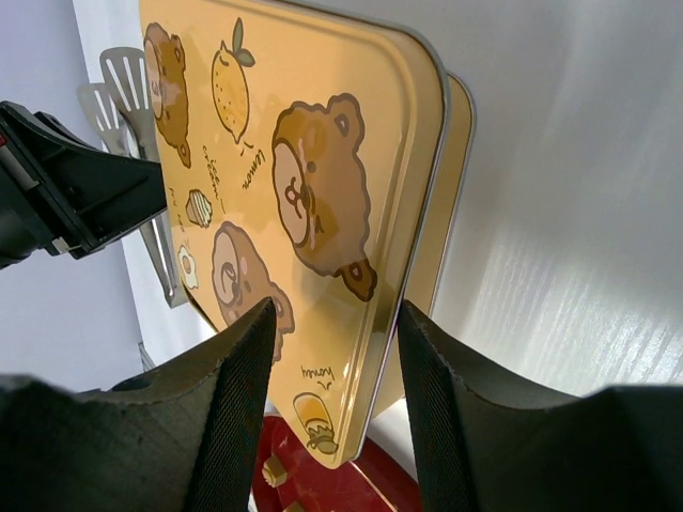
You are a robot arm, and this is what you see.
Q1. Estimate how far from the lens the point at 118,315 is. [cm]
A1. 77.2 centimeters, roughly.

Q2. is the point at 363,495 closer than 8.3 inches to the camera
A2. Nope.

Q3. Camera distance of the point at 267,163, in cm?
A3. 15.5 centimeters.

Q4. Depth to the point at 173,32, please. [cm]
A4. Roughly 18.4 centimeters from the viewpoint.

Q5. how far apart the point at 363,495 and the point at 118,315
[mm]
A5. About 634 millimeters apart.

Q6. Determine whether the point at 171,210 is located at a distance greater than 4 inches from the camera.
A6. Yep.

